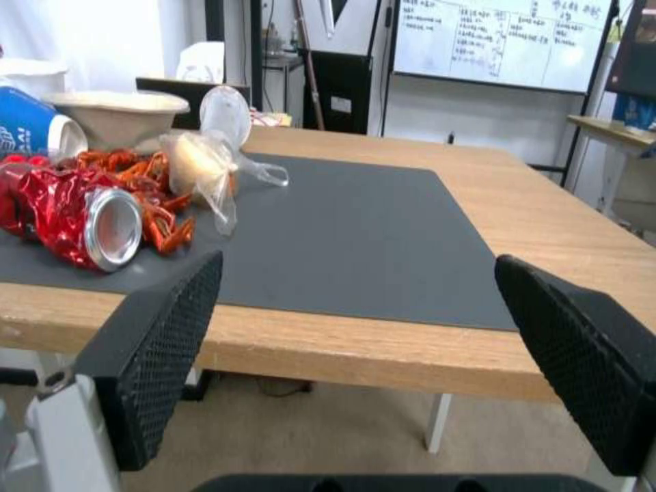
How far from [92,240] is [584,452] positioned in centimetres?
146.8

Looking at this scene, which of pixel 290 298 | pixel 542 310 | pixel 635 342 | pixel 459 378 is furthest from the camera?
pixel 290 298

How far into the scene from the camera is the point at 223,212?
339 millimetres

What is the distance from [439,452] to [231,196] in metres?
0.998

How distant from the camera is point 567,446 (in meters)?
1.130

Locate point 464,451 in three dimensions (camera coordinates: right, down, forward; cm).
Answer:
(44.7, 50.4, 108.6)

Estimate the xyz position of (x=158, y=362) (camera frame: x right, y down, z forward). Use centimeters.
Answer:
(-4.0, 2.0, 7.6)

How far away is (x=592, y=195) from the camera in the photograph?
2.759 meters

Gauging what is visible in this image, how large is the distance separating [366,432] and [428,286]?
0.922 metres

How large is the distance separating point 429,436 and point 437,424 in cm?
5.6

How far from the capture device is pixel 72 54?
2.604ft

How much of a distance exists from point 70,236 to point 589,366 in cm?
35.4

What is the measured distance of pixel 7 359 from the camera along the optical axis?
1.110 metres

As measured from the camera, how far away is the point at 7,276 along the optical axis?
275 millimetres

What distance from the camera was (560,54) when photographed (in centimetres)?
241.0

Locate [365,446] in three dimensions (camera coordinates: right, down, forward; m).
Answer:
(0.119, 0.484, 1.071)

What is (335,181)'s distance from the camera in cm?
52.3

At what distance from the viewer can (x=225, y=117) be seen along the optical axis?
53.0 cm

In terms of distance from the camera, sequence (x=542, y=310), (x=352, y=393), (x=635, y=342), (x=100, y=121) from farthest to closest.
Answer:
(x=352, y=393) > (x=100, y=121) > (x=542, y=310) > (x=635, y=342)

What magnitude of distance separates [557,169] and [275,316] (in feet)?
10.658

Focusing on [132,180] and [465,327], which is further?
[132,180]

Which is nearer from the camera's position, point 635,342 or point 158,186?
point 635,342

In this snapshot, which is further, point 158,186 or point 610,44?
point 610,44
